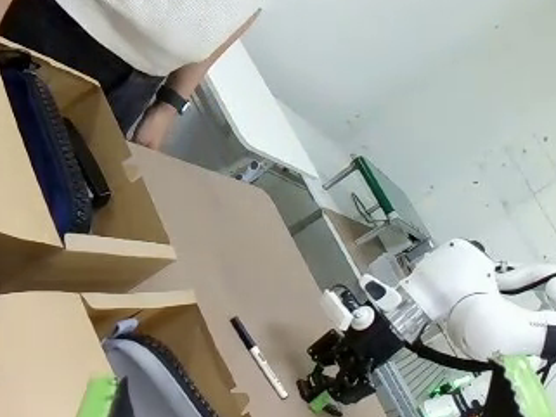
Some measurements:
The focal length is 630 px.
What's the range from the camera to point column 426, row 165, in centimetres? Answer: 343.7
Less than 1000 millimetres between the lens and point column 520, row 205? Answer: No
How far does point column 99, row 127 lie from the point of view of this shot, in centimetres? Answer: 68.0
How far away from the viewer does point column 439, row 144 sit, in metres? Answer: 3.436
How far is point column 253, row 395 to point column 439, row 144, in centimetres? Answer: 285.5
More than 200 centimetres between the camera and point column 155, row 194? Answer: No
